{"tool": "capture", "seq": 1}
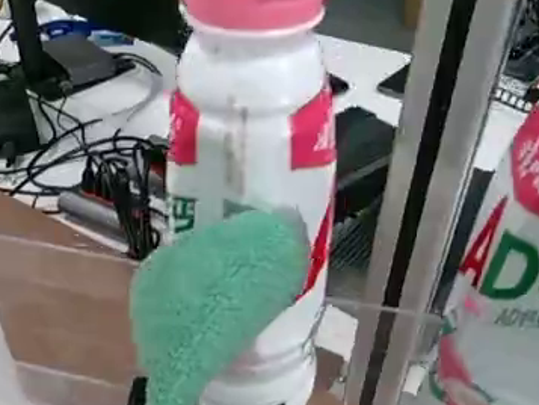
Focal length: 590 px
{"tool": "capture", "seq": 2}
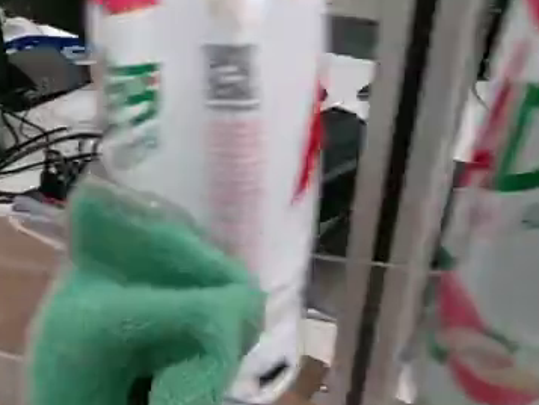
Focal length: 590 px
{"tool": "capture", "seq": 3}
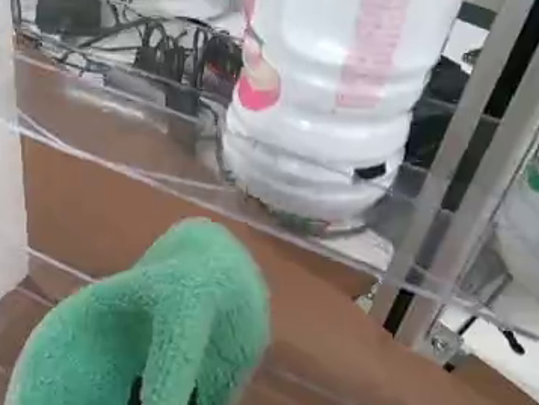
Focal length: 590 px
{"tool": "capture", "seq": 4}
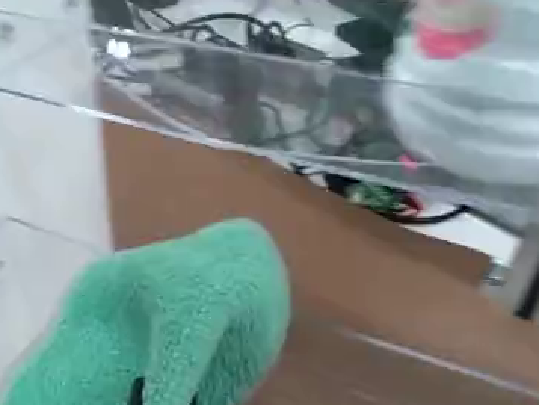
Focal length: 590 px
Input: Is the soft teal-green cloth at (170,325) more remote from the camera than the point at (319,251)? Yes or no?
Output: No
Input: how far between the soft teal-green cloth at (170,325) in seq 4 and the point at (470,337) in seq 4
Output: It's about 27.8 cm.
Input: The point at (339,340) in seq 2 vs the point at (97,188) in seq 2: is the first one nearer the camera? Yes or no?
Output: No
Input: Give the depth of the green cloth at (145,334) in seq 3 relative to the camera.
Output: Looks like 14.9 cm.
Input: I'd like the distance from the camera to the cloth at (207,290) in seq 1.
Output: Depth: 14.5 cm.
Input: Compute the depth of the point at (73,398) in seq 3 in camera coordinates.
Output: 14.9 cm or so.
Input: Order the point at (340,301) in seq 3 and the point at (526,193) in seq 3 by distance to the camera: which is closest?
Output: The point at (526,193) in seq 3 is closer to the camera.
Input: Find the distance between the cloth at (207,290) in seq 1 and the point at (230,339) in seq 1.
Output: Roughly 1.3 cm in a straight line.
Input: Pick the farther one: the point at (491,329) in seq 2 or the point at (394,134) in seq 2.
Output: The point at (394,134) in seq 2 is the more distant one.
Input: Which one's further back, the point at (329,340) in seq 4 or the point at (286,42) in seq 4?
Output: The point at (329,340) in seq 4 is further.
